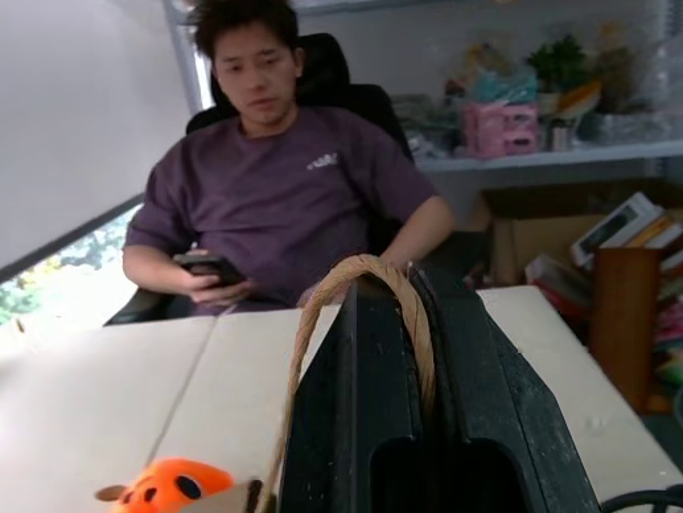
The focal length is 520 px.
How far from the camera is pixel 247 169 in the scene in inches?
41.13

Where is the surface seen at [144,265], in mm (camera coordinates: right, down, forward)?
(-390, 17, 1041)

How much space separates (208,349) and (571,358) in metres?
0.389

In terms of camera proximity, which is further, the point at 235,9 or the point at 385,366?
the point at 235,9

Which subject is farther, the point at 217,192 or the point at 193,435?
the point at 217,192

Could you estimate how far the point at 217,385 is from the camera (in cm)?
53.3

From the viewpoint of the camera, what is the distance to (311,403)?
0.215 ft

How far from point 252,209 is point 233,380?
0.540 metres

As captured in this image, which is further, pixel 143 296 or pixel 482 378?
pixel 143 296

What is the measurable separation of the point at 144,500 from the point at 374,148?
33.50 inches

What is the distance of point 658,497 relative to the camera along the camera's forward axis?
8.77 inches

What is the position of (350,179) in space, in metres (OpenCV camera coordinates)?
(0.019, -0.156, 1.054)

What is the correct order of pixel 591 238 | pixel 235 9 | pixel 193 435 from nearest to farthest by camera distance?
pixel 193 435 → pixel 235 9 → pixel 591 238

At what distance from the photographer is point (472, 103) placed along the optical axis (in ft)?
4.731

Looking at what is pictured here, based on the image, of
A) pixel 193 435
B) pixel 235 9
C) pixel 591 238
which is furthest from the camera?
pixel 591 238

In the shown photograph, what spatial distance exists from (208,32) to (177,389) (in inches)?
26.38

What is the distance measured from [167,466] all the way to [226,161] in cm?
79.5

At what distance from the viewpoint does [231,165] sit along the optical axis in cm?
105.7

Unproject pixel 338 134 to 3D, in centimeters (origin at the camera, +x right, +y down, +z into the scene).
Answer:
(-0.5, -24.8, 105.9)

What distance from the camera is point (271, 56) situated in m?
0.930

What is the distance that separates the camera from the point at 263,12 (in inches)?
35.71

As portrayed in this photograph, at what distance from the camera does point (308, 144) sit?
3.441ft
